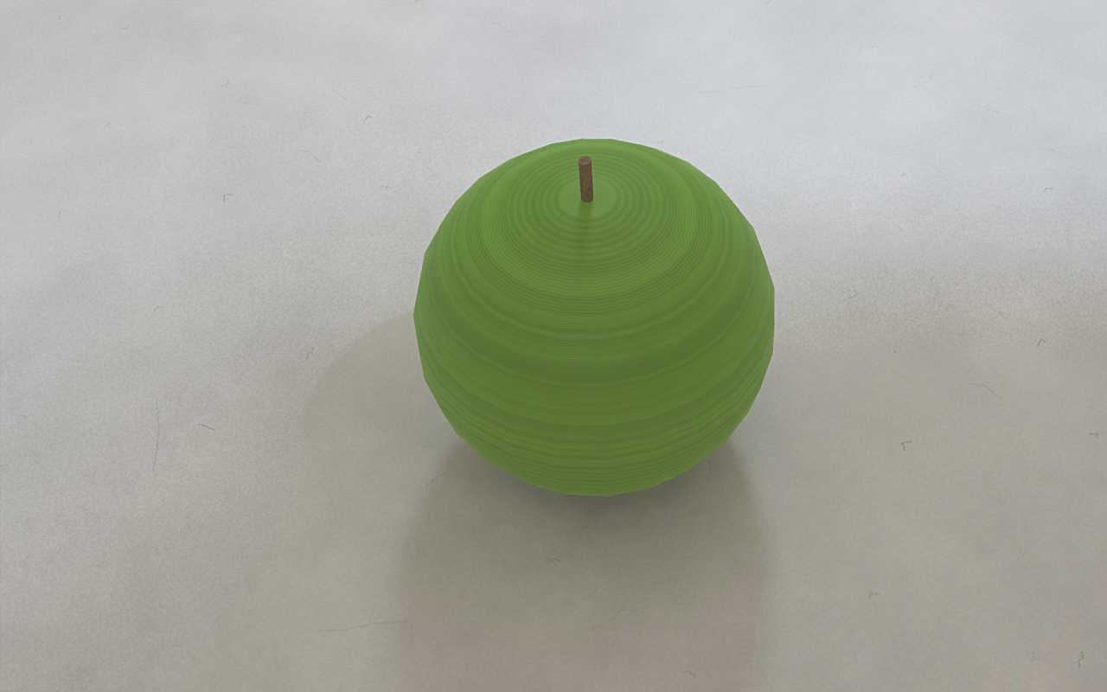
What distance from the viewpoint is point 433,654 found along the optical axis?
1.132 feet

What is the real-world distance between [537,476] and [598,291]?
0.147ft

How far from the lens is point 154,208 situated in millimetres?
437

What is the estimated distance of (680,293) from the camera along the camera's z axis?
12.67 inches

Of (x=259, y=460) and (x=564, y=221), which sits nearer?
(x=564, y=221)

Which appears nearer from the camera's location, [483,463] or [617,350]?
[617,350]

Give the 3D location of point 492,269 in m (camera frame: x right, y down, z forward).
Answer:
(-0.012, -0.015, 0.326)

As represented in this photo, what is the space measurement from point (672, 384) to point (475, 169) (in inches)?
5.34

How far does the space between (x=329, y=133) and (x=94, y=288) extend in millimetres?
77

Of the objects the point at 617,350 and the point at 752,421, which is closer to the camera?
the point at 617,350

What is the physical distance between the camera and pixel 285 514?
37.1cm

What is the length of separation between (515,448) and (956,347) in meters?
0.119

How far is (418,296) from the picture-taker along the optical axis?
34.7 cm

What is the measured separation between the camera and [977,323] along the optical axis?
395 mm

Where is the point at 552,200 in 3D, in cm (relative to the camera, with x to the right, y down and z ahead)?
(0.0, -2.9, 33.0)

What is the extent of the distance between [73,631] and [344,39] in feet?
0.652

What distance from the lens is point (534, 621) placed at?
1.144ft

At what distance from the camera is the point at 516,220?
32.9cm

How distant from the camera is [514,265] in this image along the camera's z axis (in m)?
0.324

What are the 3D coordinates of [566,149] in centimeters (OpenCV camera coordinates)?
(0.3, -4.1, 34.4)

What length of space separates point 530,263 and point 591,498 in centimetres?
6.9
